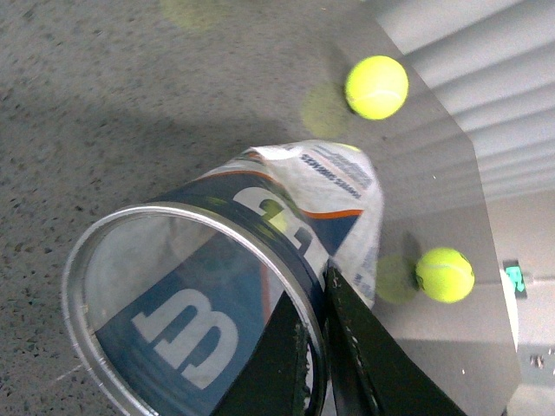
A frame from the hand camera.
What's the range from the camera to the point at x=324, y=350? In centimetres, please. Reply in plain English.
The distance between the lens and the point at x=324, y=350 is 8.1 centimetres.
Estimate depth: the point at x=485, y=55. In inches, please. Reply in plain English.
The camera sees the point at x=485, y=55 at a depth of 24.0 inches.
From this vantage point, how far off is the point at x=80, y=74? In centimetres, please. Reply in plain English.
Seen from the camera, the point at x=80, y=74 lies at a depth of 16.6 centimetres.
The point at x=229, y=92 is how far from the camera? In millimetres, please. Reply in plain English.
The depth of the point at x=229, y=92 is 249 millimetres.
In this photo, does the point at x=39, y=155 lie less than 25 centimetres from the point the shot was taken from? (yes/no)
Yes
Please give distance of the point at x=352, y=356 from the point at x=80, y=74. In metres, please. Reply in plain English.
The 3D distance between the point at x=352, y=356 and the point at x=80, y=74 comes to 0.176 metres.
